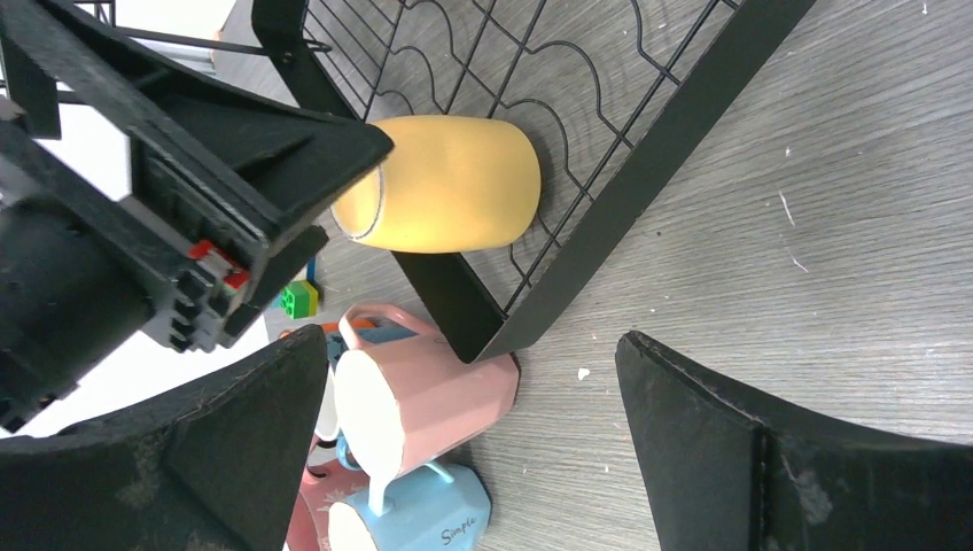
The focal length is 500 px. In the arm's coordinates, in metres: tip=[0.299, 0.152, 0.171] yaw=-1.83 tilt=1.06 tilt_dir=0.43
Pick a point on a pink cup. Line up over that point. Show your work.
Pink cup: pixel (420, 401)
Going straight down, the gripper lands at: (705, 288)
Error right in the image ≈ -0.122 m
Error up in the image ≈ -0.071 m
Image right, in the arm's axes = (cos(yaw), sin(yaw)) = (cos(-1.83), sin(-1.83)) = (-0.256, -0.967)
Image up, in the arm's axes = (-sin(yaw), cos(yaw)) = (0.967, -0.256)
Move = error right * image right + error up * image up = -0.122 * (-0.256, -0.967) + (-0.071) * (0.967, -0.256) = (-0.037, 0.136) m
New position = tip + move = (0.299, 0.152) + (-0.037, 0.136) = (0.262, 0.288) m
Distance to move = sqrt((-0.037)^2 + 0.136^2) = 0.141 m
Lined up already (within 0.02 m)? 0.141 >= 0.02, so no
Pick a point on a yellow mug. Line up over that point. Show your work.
Yellow mug: pixel (448, 200)
Going straight down, the gripper lands at: (705, 288)
Error right in the image ≈ -0.093 m
Error up in the image ≈ 0.045 m
Image right, in the arm's axes = (cos(yaw), sin(yaw)) = (cos(-1.83), sin(-1.83)) = (-0.256, -0.967)
Image up, in the arm's axes = (-sin(yaw), cos(yaw)) = (0.967, -0.256)
Move = error right * image right + error up * image up = -0.093 * (-0.256, -0.967) + 0.045 * (0.967, -0.256) = (0.067, 0.078) m
New position = tip + move = (0.299, 0.152) + (0.067, 0.078) = (0.366, 0.230) m
Distance to move = sqrt(0.067^2 + 0.078^2) = 0.103 m
Lined up already (within 0.02 m)? 0.103 >= 0.02, so no
